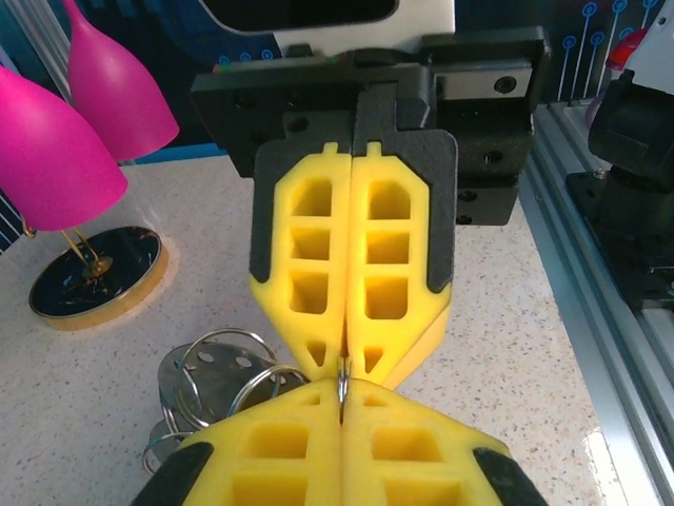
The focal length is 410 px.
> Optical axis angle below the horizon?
41°.
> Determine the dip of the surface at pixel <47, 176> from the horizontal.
83°.
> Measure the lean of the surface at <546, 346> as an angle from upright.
90°.
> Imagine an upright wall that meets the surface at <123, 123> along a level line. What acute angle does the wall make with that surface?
5°.
